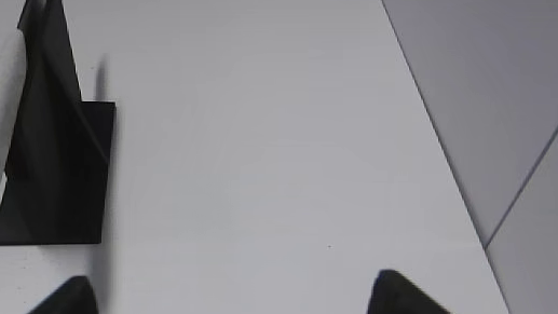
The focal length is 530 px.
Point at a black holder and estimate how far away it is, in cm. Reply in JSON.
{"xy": [58, 160], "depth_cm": 38.8}
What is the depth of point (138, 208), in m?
0.42
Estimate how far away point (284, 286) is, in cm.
38.9
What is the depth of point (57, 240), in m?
0.39
